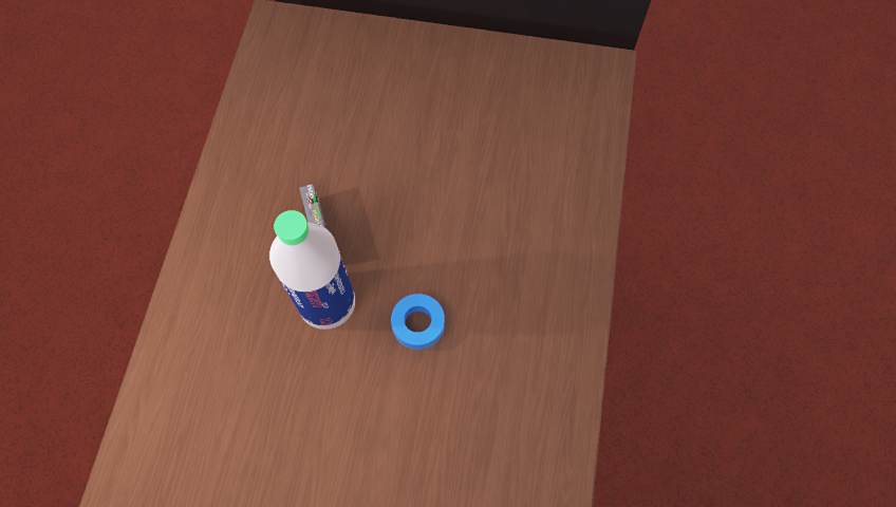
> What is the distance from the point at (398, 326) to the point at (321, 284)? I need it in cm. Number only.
13.7
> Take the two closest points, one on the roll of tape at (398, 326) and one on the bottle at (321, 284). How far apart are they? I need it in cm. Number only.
4.8
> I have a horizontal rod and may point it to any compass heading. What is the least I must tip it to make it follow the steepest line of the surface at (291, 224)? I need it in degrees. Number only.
0
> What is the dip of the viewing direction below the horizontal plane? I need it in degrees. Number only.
67
